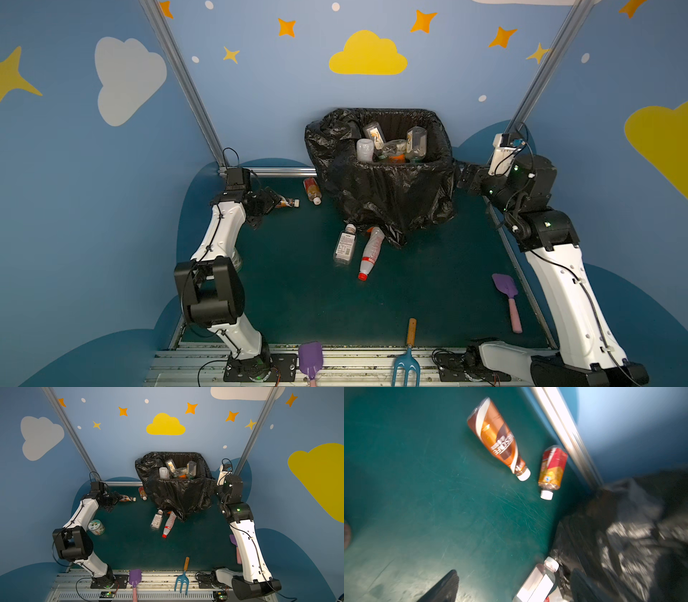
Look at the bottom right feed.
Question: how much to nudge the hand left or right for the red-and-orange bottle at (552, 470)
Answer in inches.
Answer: Right: 4.1 inches.

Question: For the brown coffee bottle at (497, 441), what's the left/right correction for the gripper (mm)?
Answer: Left: 29 millimetres.

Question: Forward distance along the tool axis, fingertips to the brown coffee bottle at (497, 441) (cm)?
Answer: Around 19.1 centimetres.

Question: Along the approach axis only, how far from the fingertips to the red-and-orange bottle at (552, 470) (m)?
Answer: Around 0.254 metres.

